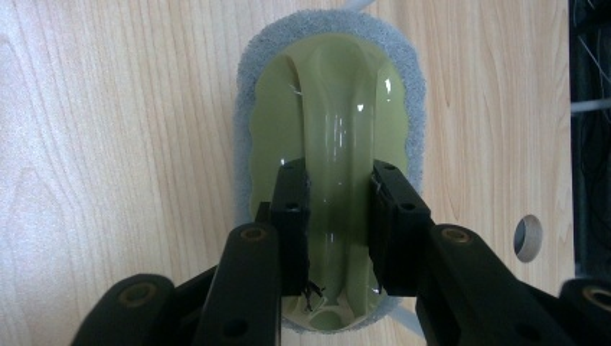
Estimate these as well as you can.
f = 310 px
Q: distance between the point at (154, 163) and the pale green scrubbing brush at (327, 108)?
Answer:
Approx. 11.9cm.
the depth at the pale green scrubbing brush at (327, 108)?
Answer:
Approx. 9.1cm.
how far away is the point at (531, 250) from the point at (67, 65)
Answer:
Approx. 41.8cm.
